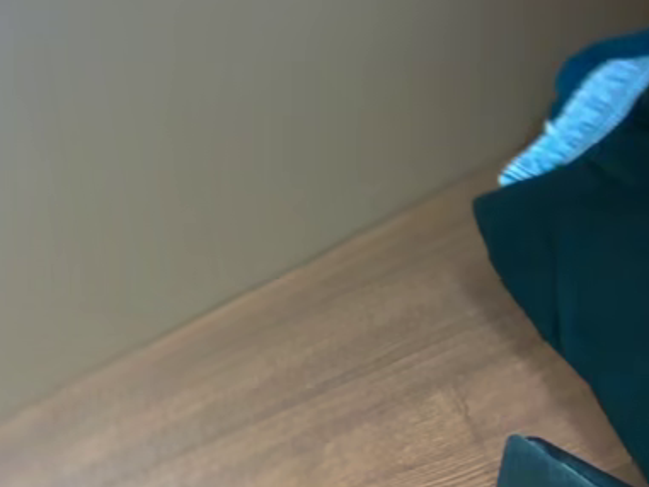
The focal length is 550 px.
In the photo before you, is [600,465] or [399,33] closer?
[600,465]

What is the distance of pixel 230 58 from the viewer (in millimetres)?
521

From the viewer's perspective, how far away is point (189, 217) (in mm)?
579

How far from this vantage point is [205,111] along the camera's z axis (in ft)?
1.76

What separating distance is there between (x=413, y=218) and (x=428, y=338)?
203mm

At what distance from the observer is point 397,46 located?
0.55m

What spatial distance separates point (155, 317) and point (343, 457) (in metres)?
0.34

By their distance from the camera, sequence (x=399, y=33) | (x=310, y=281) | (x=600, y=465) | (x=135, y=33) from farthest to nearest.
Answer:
(x=310, y=281)
(x=399, y=33)
(x=135, y=33)
(x=600, y=465)

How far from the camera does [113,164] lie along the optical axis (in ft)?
1.76

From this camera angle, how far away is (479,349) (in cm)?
39.1

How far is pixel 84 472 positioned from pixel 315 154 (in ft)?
1.25

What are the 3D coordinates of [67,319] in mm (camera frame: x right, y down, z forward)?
(-295, 87, 599)

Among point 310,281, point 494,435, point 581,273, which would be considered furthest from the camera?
point 310,281

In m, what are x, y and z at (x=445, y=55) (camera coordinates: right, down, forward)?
(0.116, -0.185, 0.568)

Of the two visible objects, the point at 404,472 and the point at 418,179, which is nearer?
the point at 404,472

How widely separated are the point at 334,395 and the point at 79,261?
330 millimetres

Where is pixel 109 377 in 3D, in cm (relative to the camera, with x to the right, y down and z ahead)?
(-25.0, 15.6, 61.4)

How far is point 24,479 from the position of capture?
0.50 metres

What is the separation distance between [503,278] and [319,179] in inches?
10.09

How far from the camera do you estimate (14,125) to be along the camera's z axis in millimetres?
499

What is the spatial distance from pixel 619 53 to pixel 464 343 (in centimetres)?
29.1

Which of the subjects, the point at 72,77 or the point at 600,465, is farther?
the point at 72,77

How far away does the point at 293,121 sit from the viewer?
56.1 centimetres
